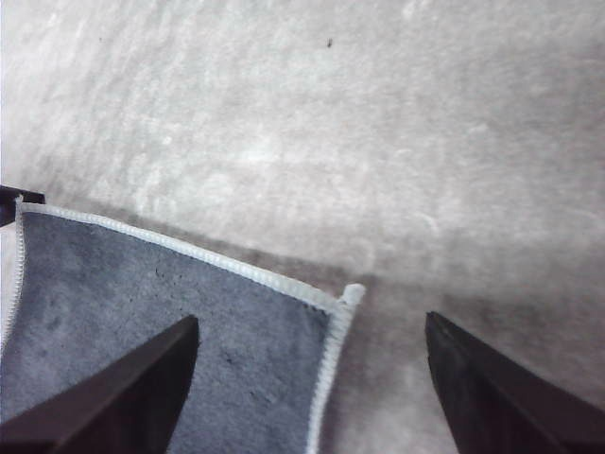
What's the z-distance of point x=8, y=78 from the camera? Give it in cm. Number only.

46.5

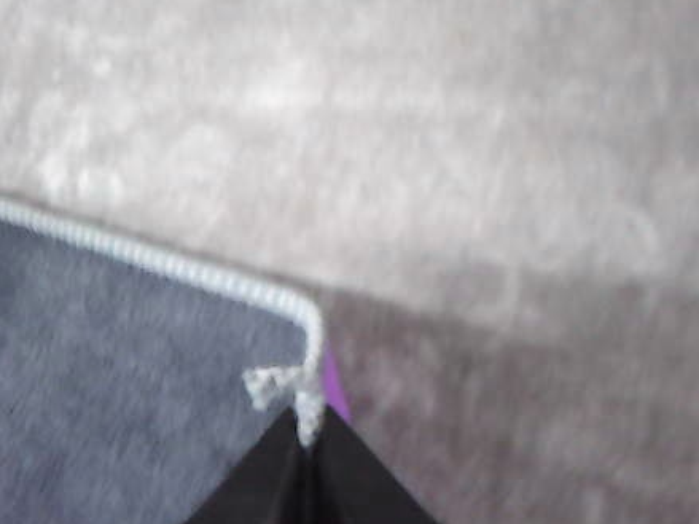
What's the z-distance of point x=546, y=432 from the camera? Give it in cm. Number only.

12.7

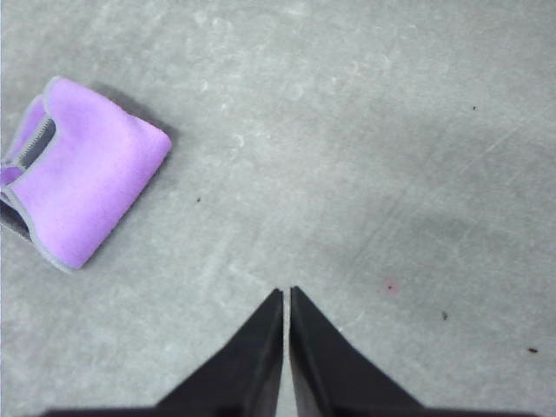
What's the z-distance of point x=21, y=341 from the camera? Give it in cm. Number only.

30.3

